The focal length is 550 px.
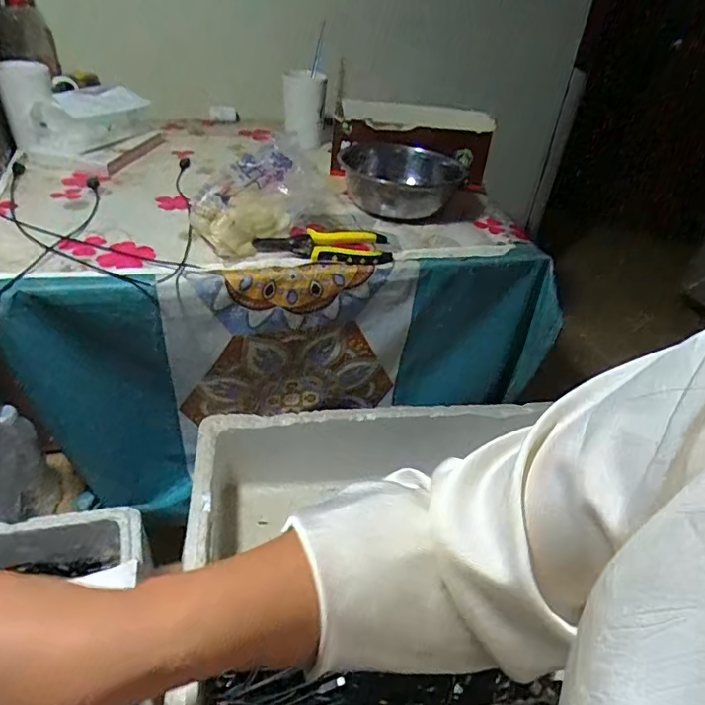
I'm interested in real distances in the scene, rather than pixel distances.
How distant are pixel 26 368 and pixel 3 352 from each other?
0.101ft

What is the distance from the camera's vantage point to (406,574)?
0.997ft

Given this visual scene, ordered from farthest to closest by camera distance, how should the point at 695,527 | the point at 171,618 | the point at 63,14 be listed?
the point at 63,14
the point at 171,618
the point at 695,527

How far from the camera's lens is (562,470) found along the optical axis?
0.926ft

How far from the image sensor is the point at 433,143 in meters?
0.835

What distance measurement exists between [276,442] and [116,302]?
1.006 feet

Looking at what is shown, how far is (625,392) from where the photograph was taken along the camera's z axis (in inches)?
11.19

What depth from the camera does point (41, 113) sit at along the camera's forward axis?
2.610 ft

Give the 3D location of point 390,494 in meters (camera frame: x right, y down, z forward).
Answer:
(0.024, 0.088, 0.344)

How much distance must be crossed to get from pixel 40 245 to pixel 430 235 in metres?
0.483

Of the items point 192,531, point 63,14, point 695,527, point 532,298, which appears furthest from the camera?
point 63,14

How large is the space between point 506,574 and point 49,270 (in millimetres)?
557

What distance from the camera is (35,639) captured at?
0.217 m

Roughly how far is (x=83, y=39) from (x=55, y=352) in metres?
0.749

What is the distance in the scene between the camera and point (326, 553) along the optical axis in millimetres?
294

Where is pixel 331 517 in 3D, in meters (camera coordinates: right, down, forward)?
(-0.012, 0.095, 0.317)

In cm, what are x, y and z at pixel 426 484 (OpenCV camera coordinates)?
(4.8, 8.6, 35.9)

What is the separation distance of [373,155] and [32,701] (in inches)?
31.52

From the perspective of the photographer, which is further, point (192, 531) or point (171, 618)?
point (192, 531)

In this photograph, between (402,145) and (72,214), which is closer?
(72,214)

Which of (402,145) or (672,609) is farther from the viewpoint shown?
(402,145)

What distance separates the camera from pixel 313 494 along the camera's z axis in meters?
0.857

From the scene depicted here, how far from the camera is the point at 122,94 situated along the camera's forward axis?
86.7 centimetres
